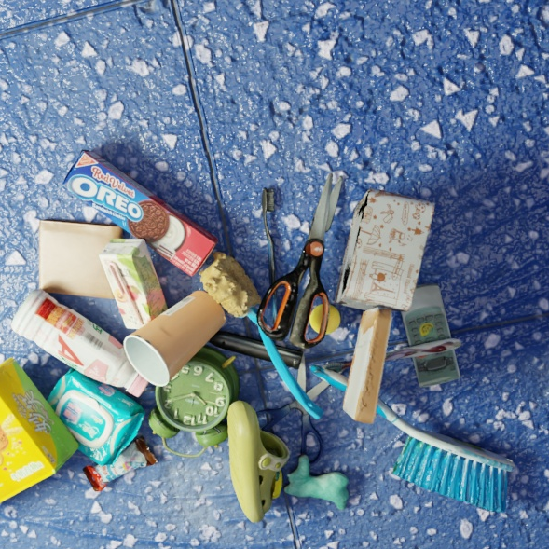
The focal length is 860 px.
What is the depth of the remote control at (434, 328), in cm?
112.7
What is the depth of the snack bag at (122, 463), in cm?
121.6
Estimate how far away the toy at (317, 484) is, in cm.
118.7
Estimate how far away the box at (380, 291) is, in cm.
102.1
